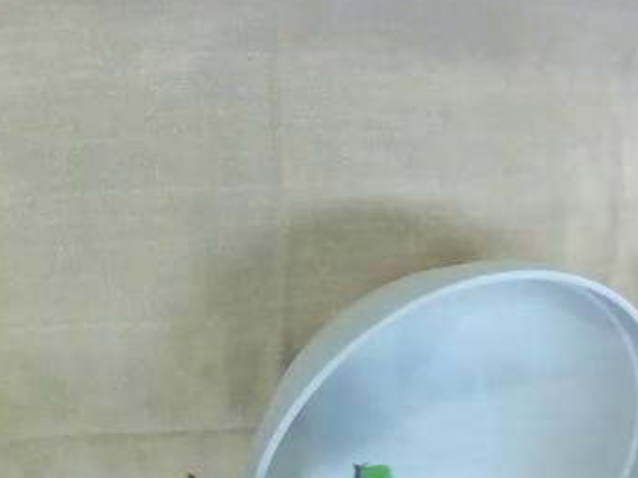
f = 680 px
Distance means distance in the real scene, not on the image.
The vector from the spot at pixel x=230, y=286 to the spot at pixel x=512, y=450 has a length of 9.4 cm.
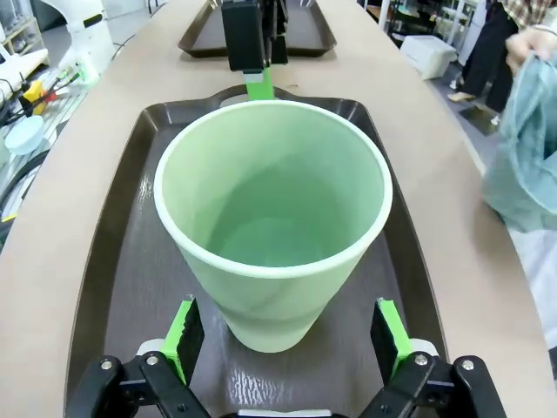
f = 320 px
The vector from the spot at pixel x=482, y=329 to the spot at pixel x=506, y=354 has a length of 3.8 cm.
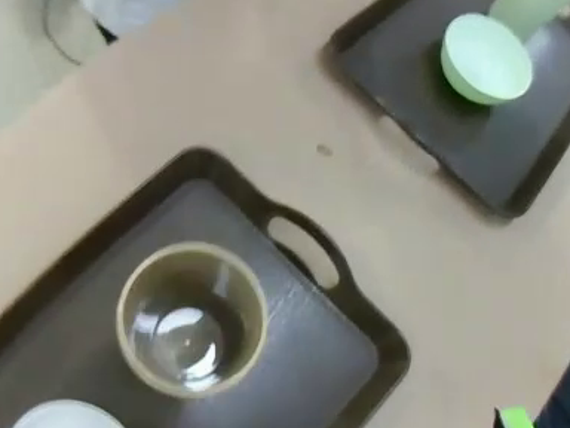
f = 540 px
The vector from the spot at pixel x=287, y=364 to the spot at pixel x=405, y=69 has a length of 37.3 cm.
